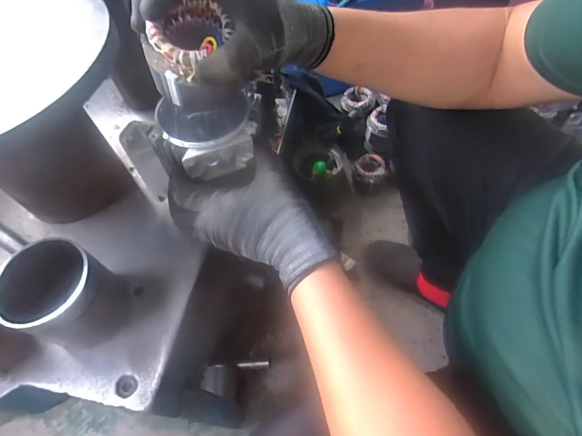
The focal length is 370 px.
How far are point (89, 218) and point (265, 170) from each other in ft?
0.878

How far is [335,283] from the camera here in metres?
0.324

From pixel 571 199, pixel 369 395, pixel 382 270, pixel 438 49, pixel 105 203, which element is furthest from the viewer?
pixel 382 270

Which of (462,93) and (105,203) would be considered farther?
(105,203)

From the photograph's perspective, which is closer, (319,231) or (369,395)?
(369,395)

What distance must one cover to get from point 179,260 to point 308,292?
193 millimetres

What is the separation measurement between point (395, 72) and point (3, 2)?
1.391ft

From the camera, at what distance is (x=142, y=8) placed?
29.1 cm

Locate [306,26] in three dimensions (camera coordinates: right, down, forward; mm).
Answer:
(14, -172, 331)

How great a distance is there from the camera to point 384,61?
37.5 centimetres

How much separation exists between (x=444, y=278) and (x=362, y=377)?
50.0 centimetres

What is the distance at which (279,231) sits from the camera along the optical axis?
0.343 m

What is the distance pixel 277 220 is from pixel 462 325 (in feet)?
0.770

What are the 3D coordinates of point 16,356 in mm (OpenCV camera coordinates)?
(-287, 146, 388)

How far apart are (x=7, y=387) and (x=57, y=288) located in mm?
137

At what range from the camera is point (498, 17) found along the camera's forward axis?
38.7 centimetres

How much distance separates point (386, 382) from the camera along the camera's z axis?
0.281 metres

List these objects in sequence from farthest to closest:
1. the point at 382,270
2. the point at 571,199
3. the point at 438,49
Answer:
the point at 382,270
the point at 438,49
the point at 571,199

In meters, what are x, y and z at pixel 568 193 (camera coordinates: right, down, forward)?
(0.249, -0.022, 0.332)

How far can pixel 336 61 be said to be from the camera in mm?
369

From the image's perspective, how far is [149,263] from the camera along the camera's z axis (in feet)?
1.455

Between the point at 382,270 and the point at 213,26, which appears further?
the point at 382,270

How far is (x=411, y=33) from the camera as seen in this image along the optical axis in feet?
1.235
